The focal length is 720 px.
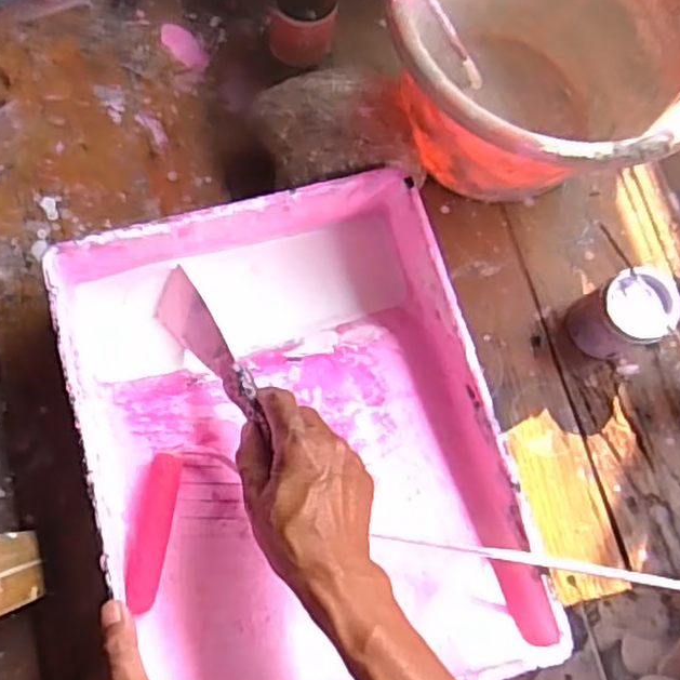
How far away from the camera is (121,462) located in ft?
1.607

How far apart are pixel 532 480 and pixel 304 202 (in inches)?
11.10

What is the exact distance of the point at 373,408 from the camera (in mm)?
542

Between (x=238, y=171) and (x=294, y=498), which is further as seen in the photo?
(x=238, y=171)

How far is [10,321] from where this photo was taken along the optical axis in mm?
555

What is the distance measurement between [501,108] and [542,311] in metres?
0.190

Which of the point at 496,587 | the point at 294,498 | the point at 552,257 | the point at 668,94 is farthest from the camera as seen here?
the point at 552,257

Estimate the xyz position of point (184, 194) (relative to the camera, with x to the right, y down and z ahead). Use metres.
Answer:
(-0.135, -0.126, 0.605)

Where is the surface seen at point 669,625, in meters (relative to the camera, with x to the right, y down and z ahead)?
(0.558, 0.491, 1.329)

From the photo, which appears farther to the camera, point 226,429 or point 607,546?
point 607,546

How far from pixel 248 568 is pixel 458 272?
11.66 inches

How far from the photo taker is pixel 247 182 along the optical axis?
60.7 centimetres

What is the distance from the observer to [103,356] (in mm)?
541

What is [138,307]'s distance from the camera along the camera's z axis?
563 mm

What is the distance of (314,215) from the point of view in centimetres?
55.2

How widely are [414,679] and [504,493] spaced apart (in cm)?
18.1

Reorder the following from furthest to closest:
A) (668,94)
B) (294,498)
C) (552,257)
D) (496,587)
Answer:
(552,257) > (668,94) > (496,587) > (294,498)

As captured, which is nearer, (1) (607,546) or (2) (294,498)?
(2) (294,498)

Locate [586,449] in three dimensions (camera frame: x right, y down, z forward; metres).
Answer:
(0.192, 0.087, 0.603)

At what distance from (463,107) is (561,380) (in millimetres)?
253

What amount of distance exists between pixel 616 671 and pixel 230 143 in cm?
115.7

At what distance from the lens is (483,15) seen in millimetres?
651

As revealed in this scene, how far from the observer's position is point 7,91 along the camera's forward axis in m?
0.603
